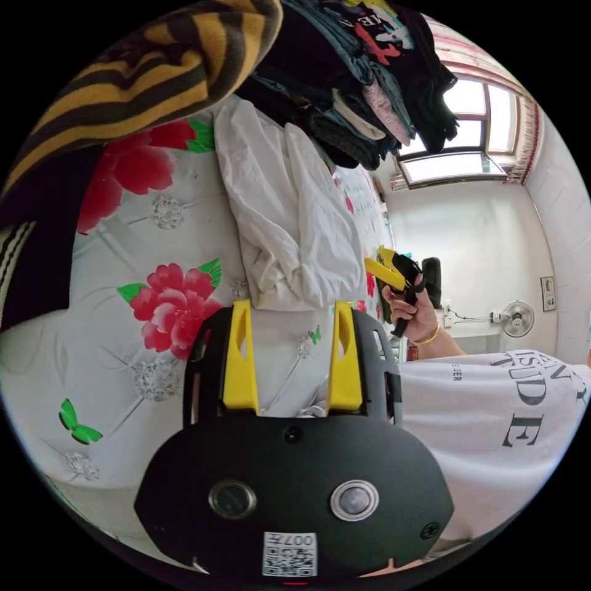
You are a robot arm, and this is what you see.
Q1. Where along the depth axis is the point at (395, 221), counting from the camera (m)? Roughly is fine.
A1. Close to 2.22 metres.

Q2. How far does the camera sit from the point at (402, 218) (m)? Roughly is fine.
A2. I'd say 2.15 metres.

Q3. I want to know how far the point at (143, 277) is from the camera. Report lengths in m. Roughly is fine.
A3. 0.11 metres from the camera.

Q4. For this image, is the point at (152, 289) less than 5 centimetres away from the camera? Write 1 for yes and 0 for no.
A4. 0

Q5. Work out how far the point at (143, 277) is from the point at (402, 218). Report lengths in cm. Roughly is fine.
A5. Somewhere around 293 centimetres.

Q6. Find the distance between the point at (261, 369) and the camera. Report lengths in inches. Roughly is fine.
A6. Around 8 inches.

